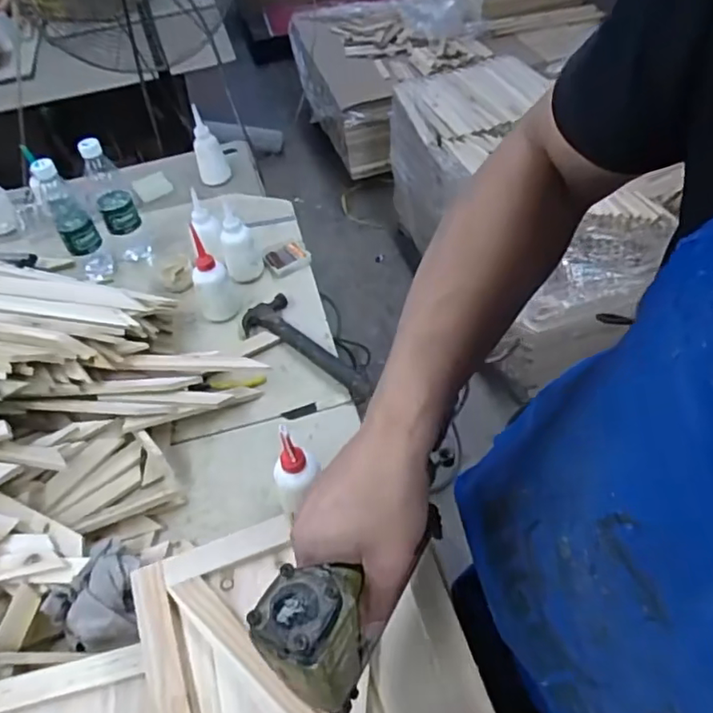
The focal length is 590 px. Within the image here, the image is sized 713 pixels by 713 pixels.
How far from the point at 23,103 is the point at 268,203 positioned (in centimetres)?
113.1

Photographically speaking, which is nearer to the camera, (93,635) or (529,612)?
(529,612)

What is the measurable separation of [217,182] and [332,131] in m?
1.137

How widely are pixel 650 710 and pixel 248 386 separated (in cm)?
66.9

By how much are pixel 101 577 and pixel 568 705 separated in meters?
0.489

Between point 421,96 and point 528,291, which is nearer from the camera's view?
point 528,291

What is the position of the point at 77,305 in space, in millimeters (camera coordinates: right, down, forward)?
(-422, -77, 892)

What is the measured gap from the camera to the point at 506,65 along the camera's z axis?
72.70 inches

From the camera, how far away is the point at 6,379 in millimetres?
762

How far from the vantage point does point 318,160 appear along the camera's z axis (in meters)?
2.352

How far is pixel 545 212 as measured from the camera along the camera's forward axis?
15.67 inches

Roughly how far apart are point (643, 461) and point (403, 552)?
151 mm

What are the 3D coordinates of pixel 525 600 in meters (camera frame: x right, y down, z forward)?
(0.111, 0.160, 0.387)

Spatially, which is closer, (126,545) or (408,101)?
(126,545)

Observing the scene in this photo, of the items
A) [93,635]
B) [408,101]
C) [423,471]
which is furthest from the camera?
[408,101]

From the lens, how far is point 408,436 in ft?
1.181

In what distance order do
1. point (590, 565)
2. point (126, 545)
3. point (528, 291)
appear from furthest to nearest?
point (126, 545), point (528, 291), point (590, 565)

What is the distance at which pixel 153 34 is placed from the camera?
1.565 metres

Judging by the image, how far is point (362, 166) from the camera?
87.78 inches

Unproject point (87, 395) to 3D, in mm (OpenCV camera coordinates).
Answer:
(-369, 53, 810)

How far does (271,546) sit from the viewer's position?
52.8 cm

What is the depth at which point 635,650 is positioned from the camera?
11.79 inches

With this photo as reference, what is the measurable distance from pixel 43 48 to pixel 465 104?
1482mm
